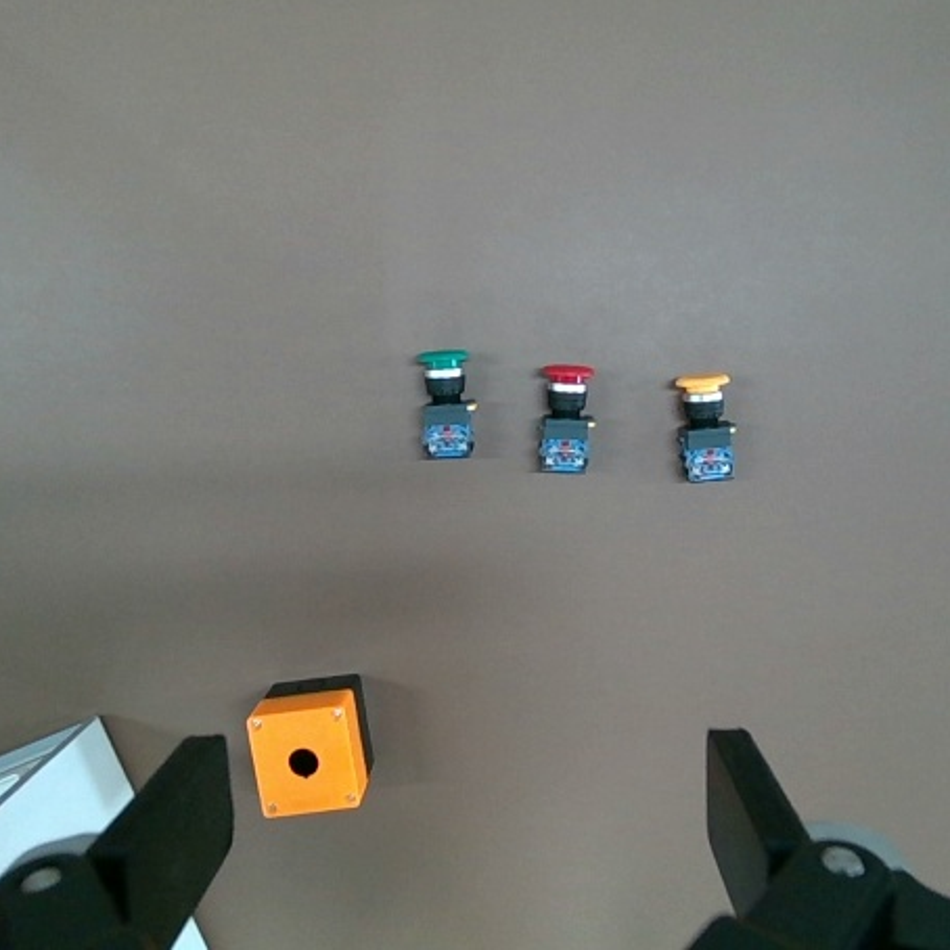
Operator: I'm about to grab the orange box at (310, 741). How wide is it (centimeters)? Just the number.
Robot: 8.4
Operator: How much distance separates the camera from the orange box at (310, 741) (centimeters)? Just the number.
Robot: 58.5
